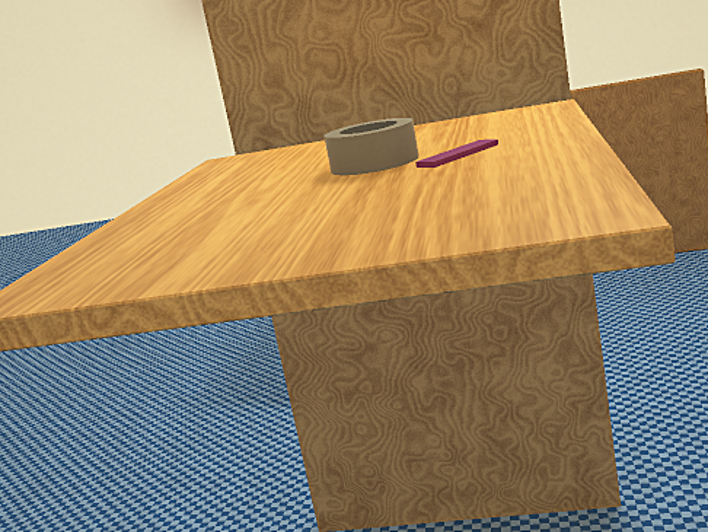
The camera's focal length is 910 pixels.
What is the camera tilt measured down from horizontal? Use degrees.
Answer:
Approximately 16°
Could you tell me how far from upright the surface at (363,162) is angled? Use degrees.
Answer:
Approximately 0°
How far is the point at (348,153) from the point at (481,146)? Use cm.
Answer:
Approximately 16.4 cm
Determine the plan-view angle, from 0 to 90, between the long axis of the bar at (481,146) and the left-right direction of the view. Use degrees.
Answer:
Approximately 41°
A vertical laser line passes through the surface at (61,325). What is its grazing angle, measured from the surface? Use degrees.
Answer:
Approximately 0°
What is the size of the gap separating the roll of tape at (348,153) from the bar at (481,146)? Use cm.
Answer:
Approximately 3.5 cm
